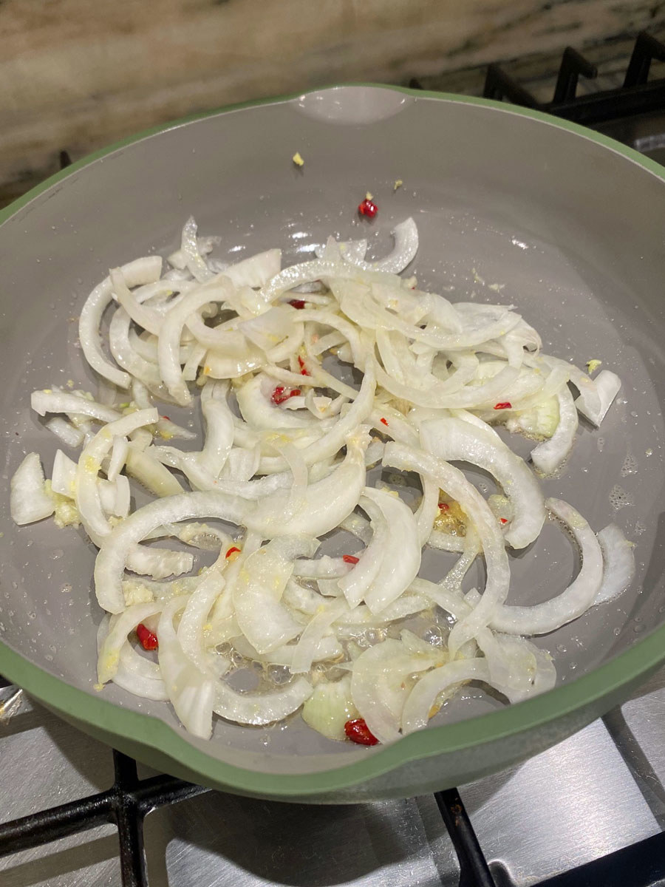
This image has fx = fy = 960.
Q: Which has the lower depth value, the surface at 499,161 or the sliced onion seen at 571,594? Answer in a sentence.
A: Of the surface at 499,161 and the sliced onion seen at 571,594, the shallower in depth is the sliced onion seen at 571,594.
Q: Is the distance from the camera to the surface at 326,210 smaller than the distance from the camera to the surface at 6,256?
A: no
Q: What's the distance to the surface at 550,459 from the camera position (inches)? No need to be exact. Answer in a sentence.
A: The camera is separated from the surface at 550,459 by 17 inches.
